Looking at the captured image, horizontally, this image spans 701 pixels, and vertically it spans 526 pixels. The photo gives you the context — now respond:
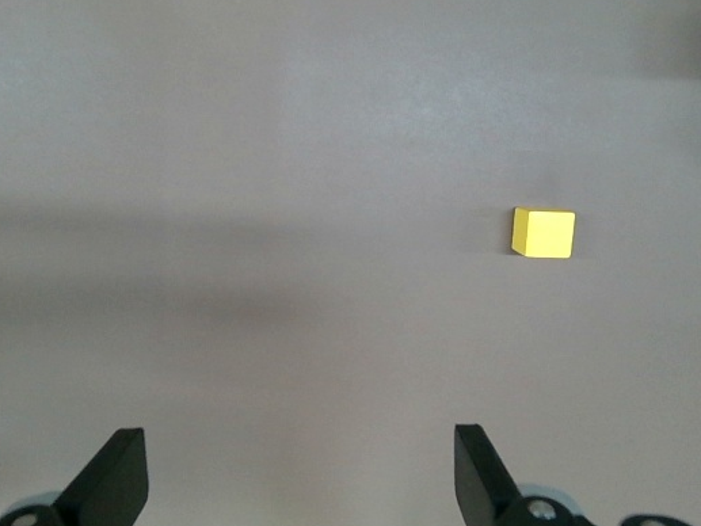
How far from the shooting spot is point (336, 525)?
688 mm

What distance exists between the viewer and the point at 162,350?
0.636 m

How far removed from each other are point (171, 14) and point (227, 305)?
0.334 metres

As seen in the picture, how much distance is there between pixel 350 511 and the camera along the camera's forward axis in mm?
684

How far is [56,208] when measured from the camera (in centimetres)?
59.8

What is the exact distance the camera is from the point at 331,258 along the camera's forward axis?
0.615m

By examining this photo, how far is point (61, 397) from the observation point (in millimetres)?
648

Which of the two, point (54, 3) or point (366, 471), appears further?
point (366, 471)

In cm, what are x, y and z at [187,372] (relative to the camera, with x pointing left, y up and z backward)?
(20.0, -13.4, -64.2)

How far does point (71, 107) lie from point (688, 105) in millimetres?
692

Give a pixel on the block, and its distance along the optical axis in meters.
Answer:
(543, 233), 0.567 meters

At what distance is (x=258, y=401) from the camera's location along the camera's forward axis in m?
0.651

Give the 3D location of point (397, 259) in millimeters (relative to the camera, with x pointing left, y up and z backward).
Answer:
(-55, 4, -617)

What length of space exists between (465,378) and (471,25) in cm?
40.9

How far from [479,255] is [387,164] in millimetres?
151

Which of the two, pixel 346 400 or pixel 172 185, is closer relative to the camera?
pixel 172 185

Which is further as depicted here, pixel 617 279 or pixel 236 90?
pixel 617 279

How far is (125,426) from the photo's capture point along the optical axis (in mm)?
656
